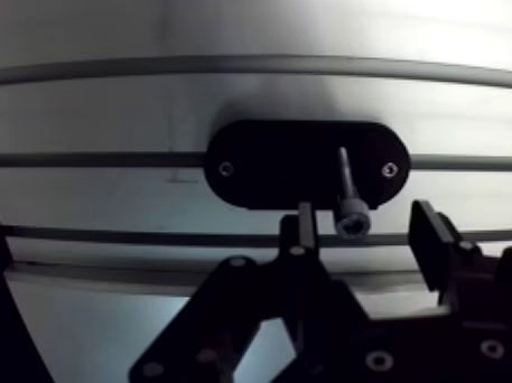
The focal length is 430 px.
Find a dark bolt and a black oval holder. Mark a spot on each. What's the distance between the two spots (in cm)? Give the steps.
Dark bolt: pixel (351, 214), depth ≈ 17.3 cm
Black oval holder: pixel (263, 166), depth ≈ 20.8 cm
Difference across the image ≈ 4.2 cm
Depth difference = 20.8 - 17.3 = 3.5 cm
Distance = √(difference across the image² + depth difference²) = √(4.2² + 3.5²) = 5.5 cm
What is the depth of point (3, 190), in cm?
22.2
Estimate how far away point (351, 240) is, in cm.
24.7
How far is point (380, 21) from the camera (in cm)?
19.1
